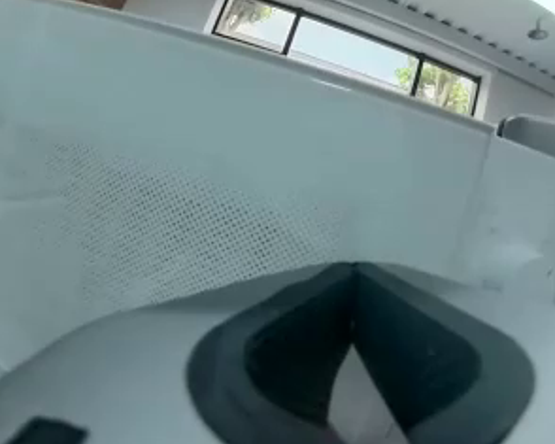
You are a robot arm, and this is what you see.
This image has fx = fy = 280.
1. Which is the more faraway one, the spot at column 435, row 6 or the spot at column 348, row 40? Answer in a sentence.
The farther one is the spot at column 348, row 40.
2. The spot at column 516, row 216: less than 6cm from camera?
No.
3. the spot at column 233, row 29 or the spot at column 508, row 288 nearer to camera
Answer in a sentence.
The spot at column 508, row 288 is closest.
4. how far is the spot at column 348, row 40 from the spot at column 163, row 2 in real life
In cm, please. Answer in a sentence.
It's about 219cm.
5. I'd like the distance from the camera to the spot at column 163, row 2. In cm, please. Tell me briefly.
Depth: 253cm.
